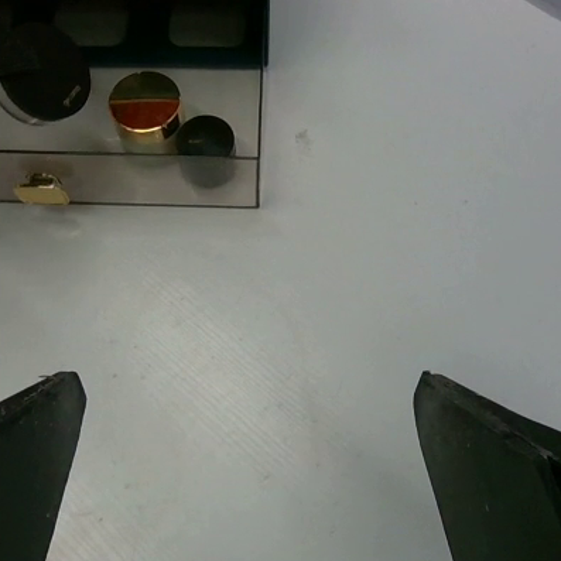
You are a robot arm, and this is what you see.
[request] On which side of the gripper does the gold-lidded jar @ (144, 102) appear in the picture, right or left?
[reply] Left.
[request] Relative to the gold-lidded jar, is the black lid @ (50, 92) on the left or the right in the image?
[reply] Left.
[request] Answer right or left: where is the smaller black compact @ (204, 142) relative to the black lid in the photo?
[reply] Right.
